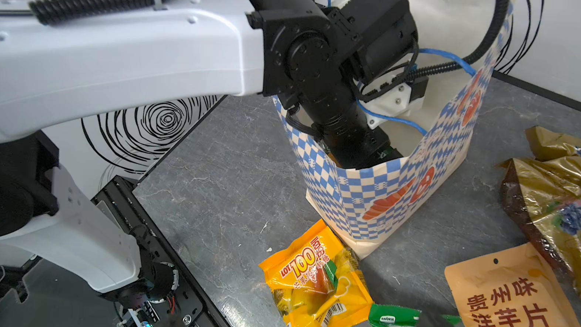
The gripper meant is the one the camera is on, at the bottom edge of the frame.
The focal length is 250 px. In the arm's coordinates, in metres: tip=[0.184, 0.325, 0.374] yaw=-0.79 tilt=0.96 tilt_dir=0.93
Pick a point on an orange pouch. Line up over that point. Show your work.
Orange pouch: at (313, 275)
Going straight down, the gripper lands at: (340, 320)
Offset right in the picture ≈ -0.036 m
Offset up in the picture ≈ 0.059 m
Picture right, in the arm's axes = (cos(yaw), sin(yaw)) = (cos(-0.79), sin(-0.79)) = (0.704, -0.710)
Picture up, in the arm's axes = (-sin(yaw), cos(yaw)) = (0.710, 0.704)
Move = offset right × picture right + offset up × picture up = -0.036 × (0.704, -0.710) + 0.059 × (0.710, 0.704) = (0.017, 0.067) m
Goal = tip + move = (0.184, 0.325) + (0.017, 0.067) = (0.201, 0.392) m
Length of the move = √(0.017² + 0.067²) = 0.069 m
Lined up already (within 0.02 m)? 0.069 ≥ 0.02, so no
